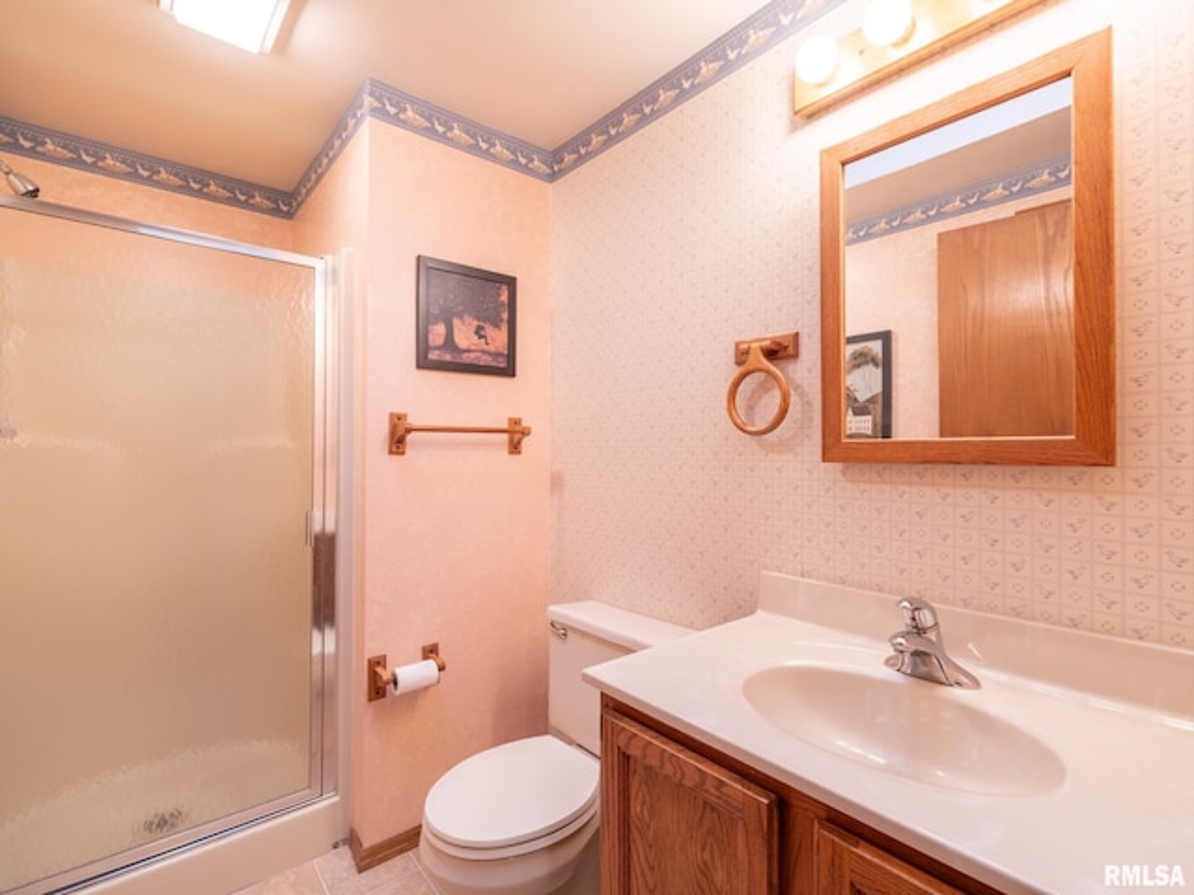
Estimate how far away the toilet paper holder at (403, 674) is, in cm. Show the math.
Endpoints: (367, 680), (446, 662)
Physical size ≈ 23.5 cm
Size in the image = √((446 − 367)² + (680 − 662)²) = 81 px
Focal length ≈ 550 px
Depth = focal length × physical size ÷ size in the image = 550 × 23.5 ÷ 81 = 159.6 cm
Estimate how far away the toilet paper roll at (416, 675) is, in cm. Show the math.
Endpoints: (391, 686), (440, 672)
Physical size ≈ 14.9 cm
Size in the image = √((440 − 391)² + (686 − 672)²) = 51 px
Depth = focal length × physical size ÷ size in the image = 550 × 14.9 ÷ 51 = 160.7 cm
